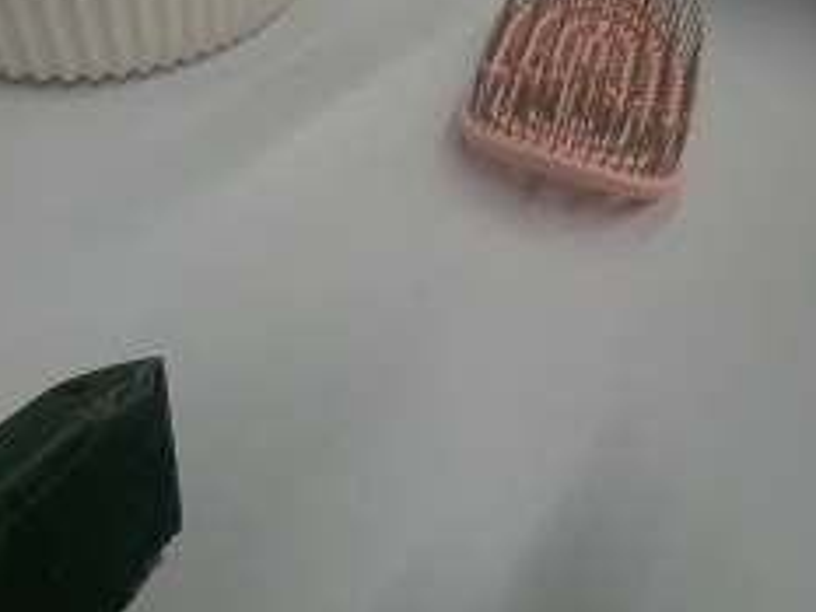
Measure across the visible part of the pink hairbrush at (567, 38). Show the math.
Physical span: about 7.2 cm
Edges: (500, 21), (694, 70)
Span in pixels = sqrt((694 - 500)^2 + (70 - 21)^2) = 200 px
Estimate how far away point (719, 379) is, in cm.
20.0
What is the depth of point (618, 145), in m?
0.235
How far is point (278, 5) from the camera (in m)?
0.264
